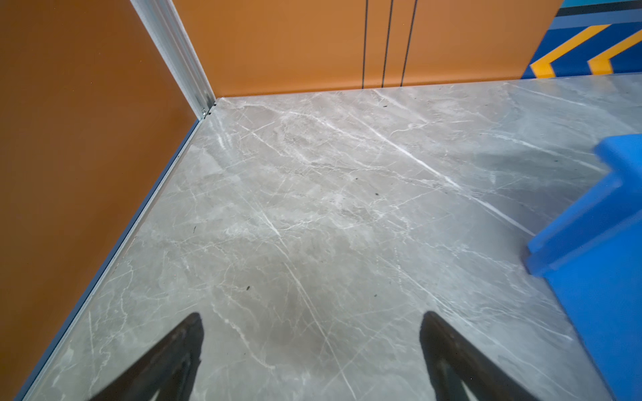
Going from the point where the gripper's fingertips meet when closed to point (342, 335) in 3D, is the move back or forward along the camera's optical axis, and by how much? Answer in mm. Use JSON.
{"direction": "forward", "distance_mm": 98}

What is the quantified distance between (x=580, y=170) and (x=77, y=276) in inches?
24.02

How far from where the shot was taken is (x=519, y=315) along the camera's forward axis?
7.24 inches

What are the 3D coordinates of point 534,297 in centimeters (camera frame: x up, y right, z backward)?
(-8.0, 18.6, -18.9)

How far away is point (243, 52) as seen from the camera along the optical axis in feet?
1.394

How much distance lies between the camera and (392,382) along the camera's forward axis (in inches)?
6.70

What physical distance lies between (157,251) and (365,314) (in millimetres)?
242

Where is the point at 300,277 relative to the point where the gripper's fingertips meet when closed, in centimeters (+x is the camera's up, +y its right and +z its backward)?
(-2.5, -1.4, -13.2)

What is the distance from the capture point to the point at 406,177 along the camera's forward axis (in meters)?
0.282

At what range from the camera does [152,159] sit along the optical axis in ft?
1.275

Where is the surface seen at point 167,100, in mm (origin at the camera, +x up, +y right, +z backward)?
(168, -274, -420)

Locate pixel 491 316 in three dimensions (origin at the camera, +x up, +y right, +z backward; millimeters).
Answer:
(-93, 146, -186)

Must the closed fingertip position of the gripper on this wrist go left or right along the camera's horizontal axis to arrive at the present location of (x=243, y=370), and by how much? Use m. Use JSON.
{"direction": "left", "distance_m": 0.058}

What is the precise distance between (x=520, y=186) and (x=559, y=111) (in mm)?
163

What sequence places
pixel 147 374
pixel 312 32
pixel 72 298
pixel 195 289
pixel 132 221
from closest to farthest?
pixel 147 374 < pixel 195 289 < pixel 72 298 < pixel 132 221 < pixel 312 32

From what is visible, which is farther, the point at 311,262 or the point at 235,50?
the point at 235,50

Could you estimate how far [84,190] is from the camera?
28.9cm

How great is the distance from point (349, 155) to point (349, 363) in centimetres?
22.6

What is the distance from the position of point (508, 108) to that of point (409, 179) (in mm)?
206

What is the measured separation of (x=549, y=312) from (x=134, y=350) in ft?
1.178

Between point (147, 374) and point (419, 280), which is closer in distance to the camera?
point (147, 374)

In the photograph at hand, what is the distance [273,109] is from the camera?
0.412m

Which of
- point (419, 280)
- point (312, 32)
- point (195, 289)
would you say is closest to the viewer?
point (419, 280)

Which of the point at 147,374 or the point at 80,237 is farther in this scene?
the point at 80,237

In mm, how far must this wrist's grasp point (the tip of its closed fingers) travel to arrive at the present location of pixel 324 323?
119

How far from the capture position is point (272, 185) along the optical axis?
30.2 centimetres

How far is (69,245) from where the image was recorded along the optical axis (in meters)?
0.275
